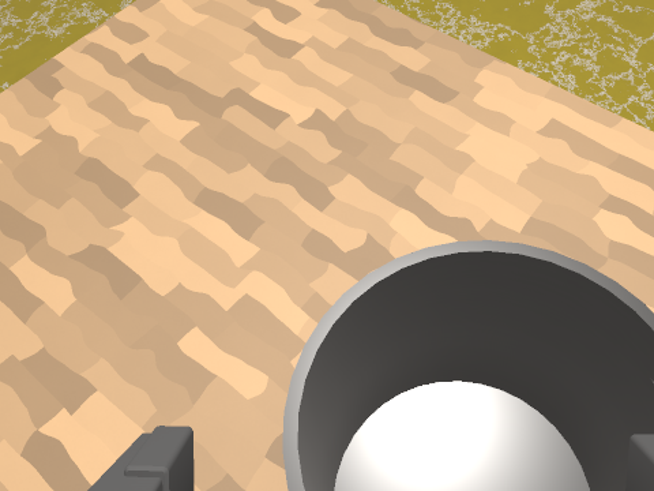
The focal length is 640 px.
<question>depth from camera for the mug at pixel (500,378)
(Unit: inches)</question>
<answer>8.1 inches</answer>
<question>Say which is nearer to the lens: the surface at (386,83) or the surface at (301,255).</question>
<answer>the surface at (301,255)</answer>
<question>How long would a straight line from the surface at (301,255) to the mug at pixel (500,378) be, in inches?</question>
<answer>3.6 inches</answer>
<question>Depth estimate for the surface at (255,488), please. (Unit: inches)</question>
<answer>8.2 inches</answer>
